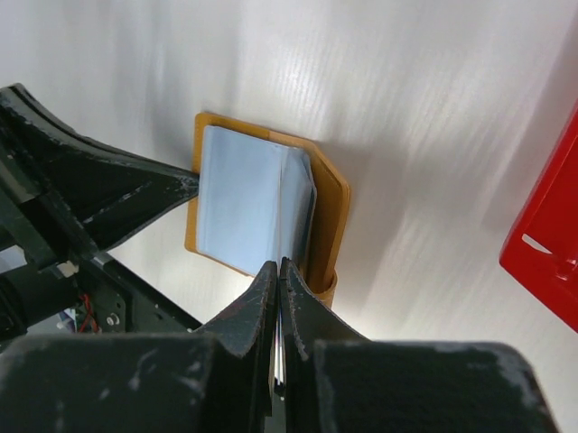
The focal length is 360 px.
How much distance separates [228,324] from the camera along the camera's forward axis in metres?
0.082

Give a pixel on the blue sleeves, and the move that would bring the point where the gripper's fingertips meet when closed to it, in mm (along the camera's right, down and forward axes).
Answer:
(245,203), offset (-25, -31, 84)

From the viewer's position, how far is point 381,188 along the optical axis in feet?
0.623

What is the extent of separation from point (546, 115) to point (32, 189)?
240 millimetres

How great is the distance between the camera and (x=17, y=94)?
0.190m

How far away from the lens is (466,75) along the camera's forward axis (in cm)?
15.5

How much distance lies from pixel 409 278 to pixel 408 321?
2.8cm

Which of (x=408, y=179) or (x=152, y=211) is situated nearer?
(x=408, y=179)

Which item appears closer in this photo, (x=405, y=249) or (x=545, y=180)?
(x=545, y=180)

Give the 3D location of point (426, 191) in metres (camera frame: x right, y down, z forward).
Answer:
(0.070, -0.014, 0.178)

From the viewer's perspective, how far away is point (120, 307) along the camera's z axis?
0.359 metres

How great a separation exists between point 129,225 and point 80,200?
33 mm

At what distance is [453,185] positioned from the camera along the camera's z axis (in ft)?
0.560

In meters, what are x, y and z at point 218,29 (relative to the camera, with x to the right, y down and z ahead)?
(-0.043, -0.116, 0.214)

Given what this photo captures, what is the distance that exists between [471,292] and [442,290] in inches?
0.57

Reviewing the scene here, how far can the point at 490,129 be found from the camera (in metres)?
0.156

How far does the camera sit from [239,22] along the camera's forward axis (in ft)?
0.671

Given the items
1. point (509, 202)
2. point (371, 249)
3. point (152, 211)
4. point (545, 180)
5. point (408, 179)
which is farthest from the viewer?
point (152, 211)
